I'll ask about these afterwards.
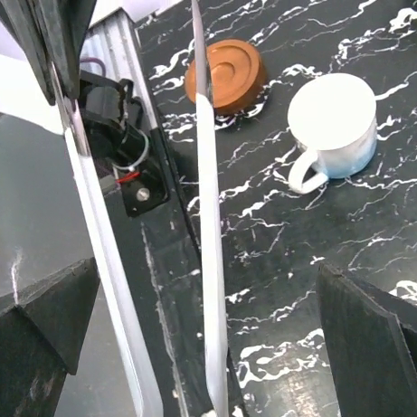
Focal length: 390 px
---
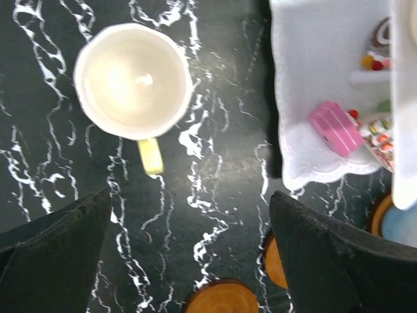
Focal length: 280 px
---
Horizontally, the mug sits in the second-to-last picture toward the right.
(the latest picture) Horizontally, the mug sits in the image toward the left.
